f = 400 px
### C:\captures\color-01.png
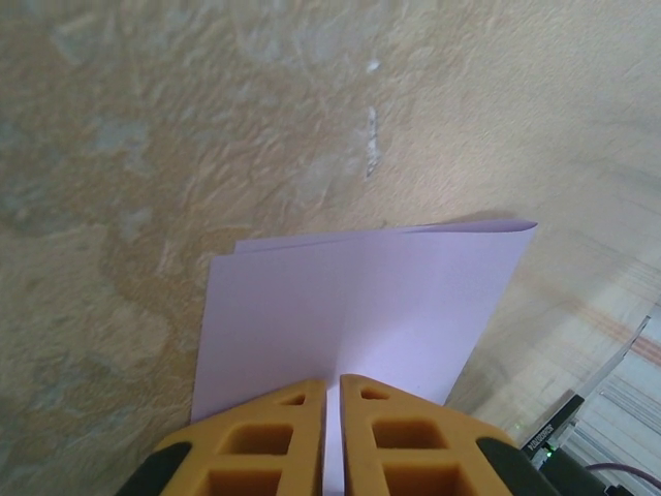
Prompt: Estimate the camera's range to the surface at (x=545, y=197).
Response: 12.1 cm.

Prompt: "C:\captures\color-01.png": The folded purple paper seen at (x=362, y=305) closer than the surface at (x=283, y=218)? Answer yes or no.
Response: No.

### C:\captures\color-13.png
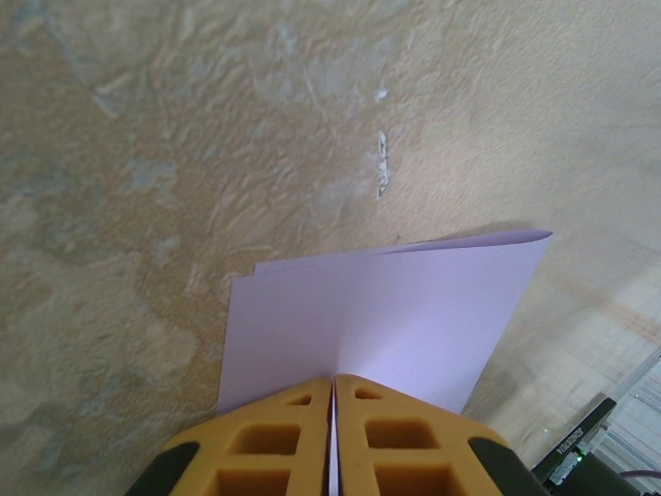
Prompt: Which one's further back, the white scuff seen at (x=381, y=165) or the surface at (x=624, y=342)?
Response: The surface at (x=624, y=342).

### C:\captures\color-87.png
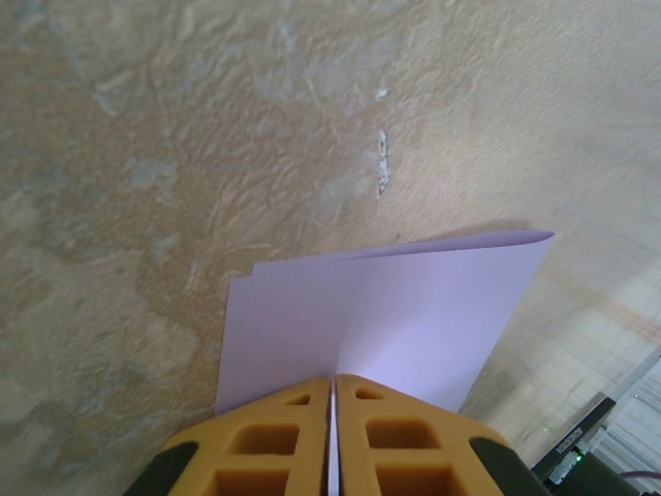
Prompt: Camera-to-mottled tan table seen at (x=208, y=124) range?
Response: 4.8 cm.

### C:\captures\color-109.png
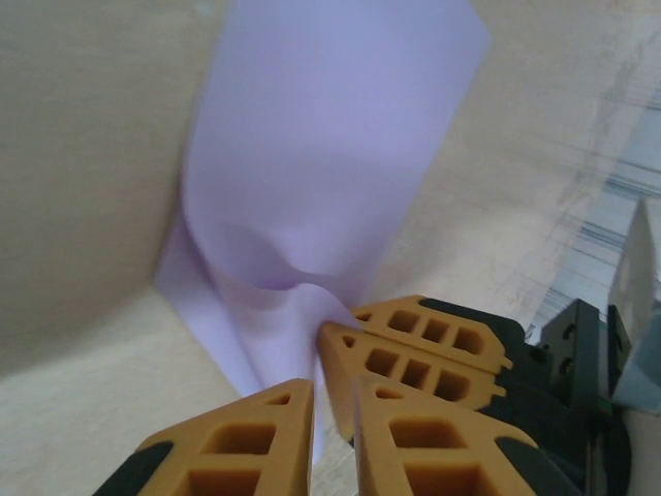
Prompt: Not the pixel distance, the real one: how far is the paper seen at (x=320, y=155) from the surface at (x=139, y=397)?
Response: 8.3 cm.

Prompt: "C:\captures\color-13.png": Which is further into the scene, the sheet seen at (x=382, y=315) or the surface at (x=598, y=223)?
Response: The surface at (x=598, y=223).

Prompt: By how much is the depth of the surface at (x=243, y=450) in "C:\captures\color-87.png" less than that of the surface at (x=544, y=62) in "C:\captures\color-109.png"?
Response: 13.1 cm.

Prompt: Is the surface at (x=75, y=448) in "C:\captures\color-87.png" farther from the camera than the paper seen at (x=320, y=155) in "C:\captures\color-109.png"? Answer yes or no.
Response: No.

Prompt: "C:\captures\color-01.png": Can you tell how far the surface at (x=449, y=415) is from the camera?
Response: 7.1 cm.

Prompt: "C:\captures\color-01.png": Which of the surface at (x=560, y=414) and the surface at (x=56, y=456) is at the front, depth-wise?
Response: The surface at (x=56, y=456).

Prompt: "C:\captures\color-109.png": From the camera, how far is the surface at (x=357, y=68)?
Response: 11.1 cm.

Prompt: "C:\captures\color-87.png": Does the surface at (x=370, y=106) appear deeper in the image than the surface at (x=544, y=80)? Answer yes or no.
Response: No.

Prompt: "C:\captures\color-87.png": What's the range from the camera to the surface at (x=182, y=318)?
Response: 6.0 cm.

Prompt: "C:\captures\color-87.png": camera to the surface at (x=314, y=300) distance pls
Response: 7.6 cm.

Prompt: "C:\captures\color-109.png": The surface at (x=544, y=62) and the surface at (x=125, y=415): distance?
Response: 23.4 cm.

